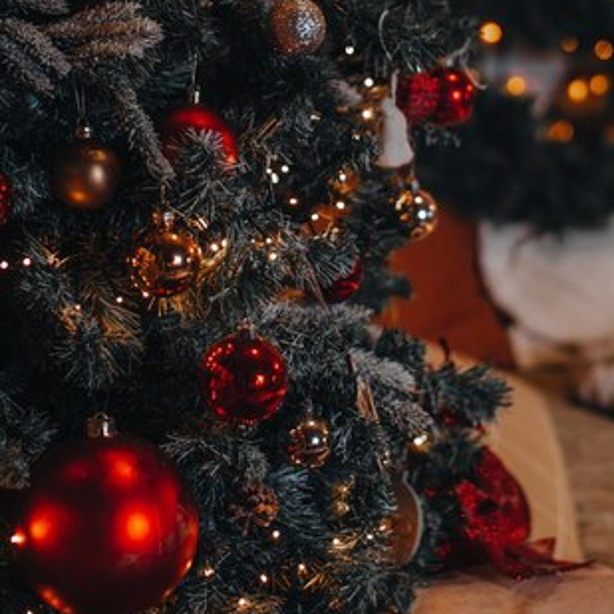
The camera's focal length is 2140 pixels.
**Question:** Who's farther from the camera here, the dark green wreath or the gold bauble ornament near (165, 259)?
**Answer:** the dark green wreath

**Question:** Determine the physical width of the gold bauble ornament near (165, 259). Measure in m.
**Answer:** 0.06 m

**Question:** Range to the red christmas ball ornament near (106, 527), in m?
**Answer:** 1.70 m

